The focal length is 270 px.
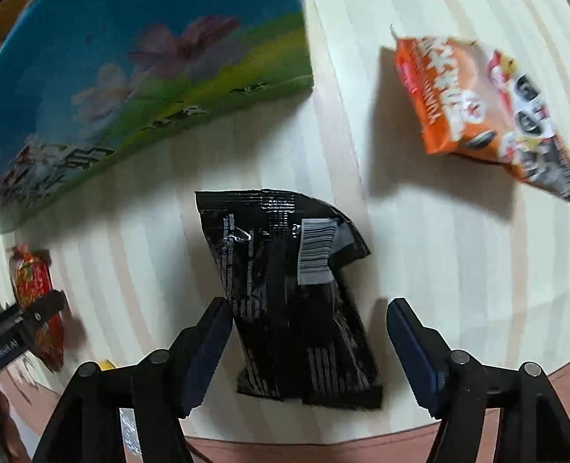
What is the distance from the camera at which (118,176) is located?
5.31 inches

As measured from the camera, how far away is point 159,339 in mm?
139

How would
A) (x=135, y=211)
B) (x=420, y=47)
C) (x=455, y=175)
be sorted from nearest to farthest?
(x=420, y=47)
(x=455, y=175)
(x=135, y=211)

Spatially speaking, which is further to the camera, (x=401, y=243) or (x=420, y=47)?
(x=401, y=243)

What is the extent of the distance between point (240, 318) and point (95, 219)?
0.371 feet

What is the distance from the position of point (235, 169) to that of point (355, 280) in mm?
76

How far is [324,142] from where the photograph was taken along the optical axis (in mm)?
118

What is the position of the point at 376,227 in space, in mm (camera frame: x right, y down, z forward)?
(41, -2, 118)

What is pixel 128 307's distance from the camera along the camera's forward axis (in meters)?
0.141

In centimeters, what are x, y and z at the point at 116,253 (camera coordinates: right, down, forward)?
(-10.0, 1.3, 13.8)

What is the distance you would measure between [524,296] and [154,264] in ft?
0.678

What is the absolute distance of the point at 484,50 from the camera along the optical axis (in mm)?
75

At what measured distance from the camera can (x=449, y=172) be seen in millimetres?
109

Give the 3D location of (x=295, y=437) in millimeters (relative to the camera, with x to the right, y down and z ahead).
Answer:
(4, 131, 137)

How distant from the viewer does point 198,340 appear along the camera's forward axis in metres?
0.079

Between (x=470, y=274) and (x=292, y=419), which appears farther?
(x=292, y=419)

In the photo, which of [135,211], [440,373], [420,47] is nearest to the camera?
[440,373]

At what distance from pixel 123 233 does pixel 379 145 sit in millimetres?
143

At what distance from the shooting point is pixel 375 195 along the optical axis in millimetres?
116

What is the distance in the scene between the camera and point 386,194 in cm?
11.5

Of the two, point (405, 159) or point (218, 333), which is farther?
point (405, 159)

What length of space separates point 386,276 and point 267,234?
6.0cm

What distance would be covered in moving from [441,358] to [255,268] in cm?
7.3
